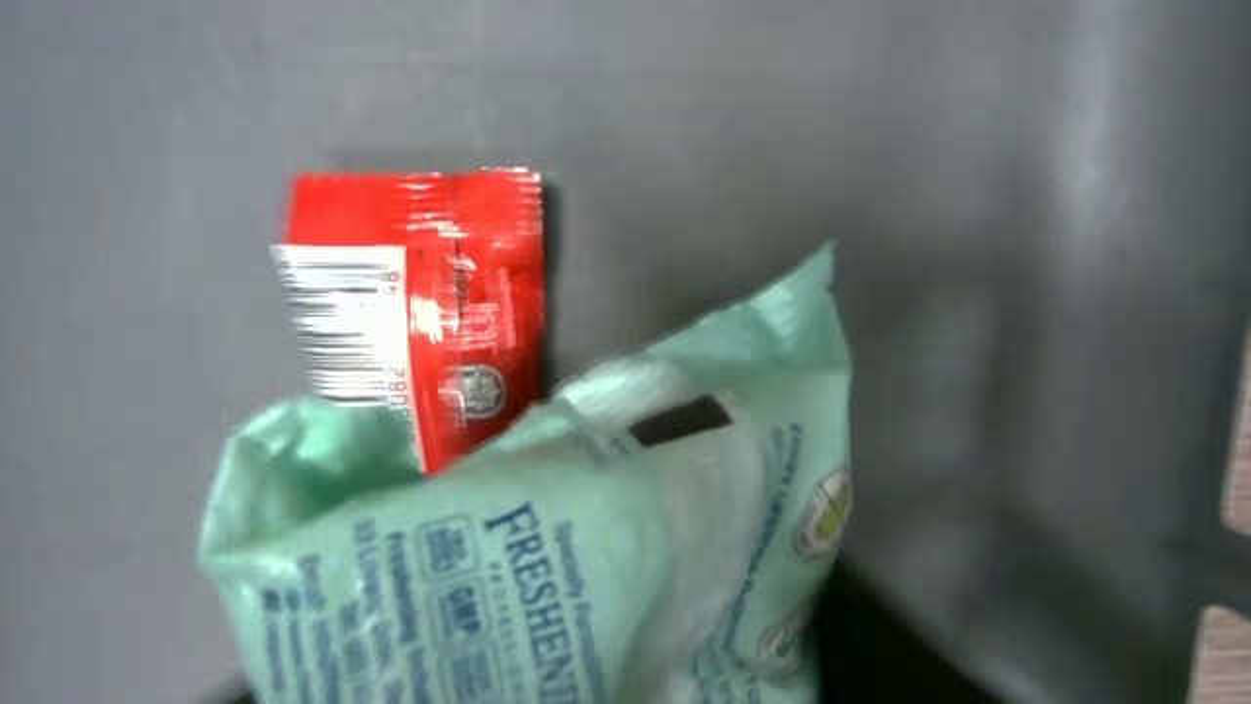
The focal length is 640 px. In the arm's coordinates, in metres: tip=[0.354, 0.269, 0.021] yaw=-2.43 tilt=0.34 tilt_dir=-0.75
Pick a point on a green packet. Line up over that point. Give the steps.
Green packet: at (597, 568)
Going straight down, the gripper lands at: (630, 500)
Gap right in the picture ≈ -0.001 m
Gap up in the picture ≈ 0.018 m (measured parallel to the ground, though from here the point appears below the landing spot)
Picture right, in the arm's axes = (cos(yaw), sin(yaw)) = (cos(-2.43), sin(-2.43)) = (-0.757, -0.653)
Picture up, in the arm's axes = (-sin(yaw), cos(yaw)) = (0.653, -0.757)
Move = gap right × picture right + gap up × picture up = -0.001 × (-0.757, -0.653) + 0.018 × (0.653, -0.757) = (0.013, -0.013) m
New position = tip + move = (0.354, 0.269) + (0.013, -0.013) = (0.367, 0.256) m
Distance to move = √(0.013² + (-0.013)²) = 0.018 m
Lined up before moving (within 0.02 m)? 0.018 < 0.02, so yes
